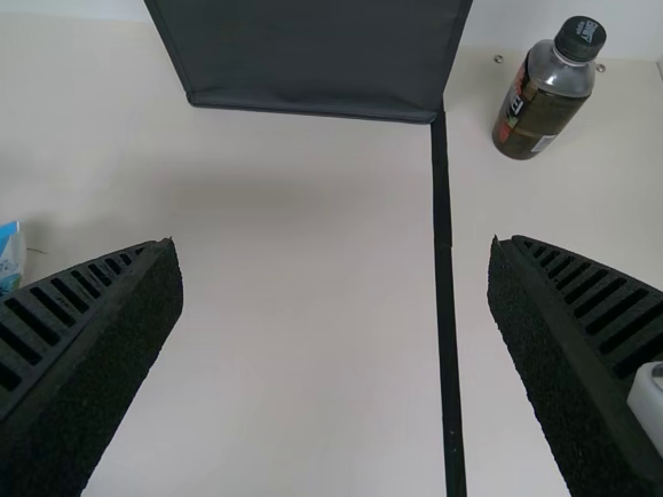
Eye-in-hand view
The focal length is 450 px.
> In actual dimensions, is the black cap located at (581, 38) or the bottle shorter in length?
The black cap
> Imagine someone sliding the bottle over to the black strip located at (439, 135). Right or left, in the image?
Left
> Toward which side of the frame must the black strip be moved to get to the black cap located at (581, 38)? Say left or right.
Right
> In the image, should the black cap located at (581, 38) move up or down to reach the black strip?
Down
